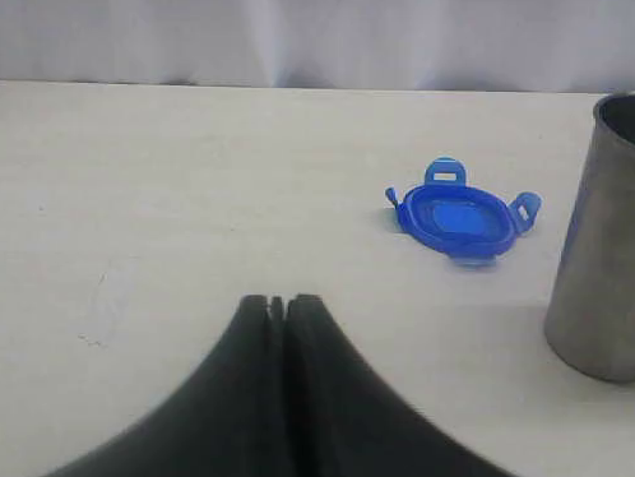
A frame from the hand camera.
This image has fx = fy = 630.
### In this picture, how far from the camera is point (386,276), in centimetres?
Approximately 42.7cm.

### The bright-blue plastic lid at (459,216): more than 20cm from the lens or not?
yes

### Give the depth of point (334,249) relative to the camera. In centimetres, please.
Roughly 44.8cm.

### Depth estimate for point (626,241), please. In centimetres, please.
31.0cm from the camera.

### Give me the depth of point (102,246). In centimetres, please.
I'd say 43.3cm.

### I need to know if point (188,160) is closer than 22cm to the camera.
no

